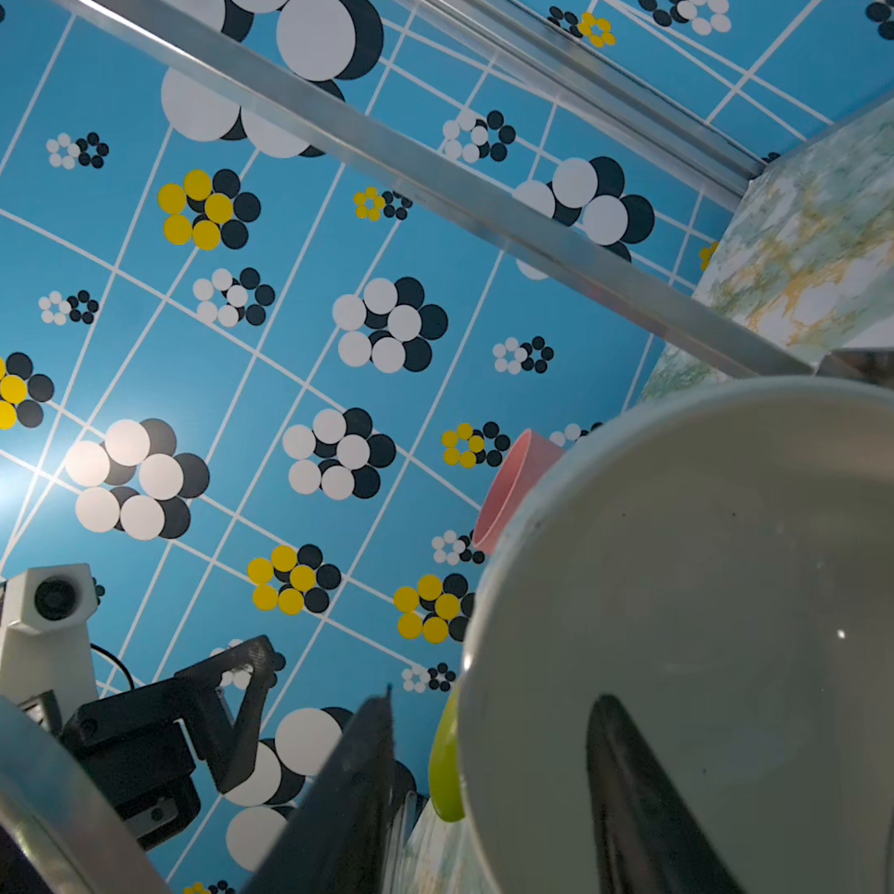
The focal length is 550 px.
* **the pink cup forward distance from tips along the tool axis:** 8.8 inches
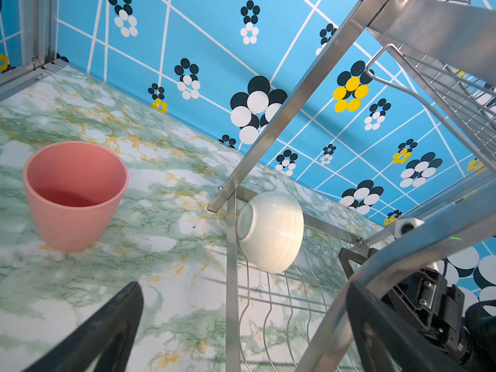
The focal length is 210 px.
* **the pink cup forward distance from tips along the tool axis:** 5.9 inches
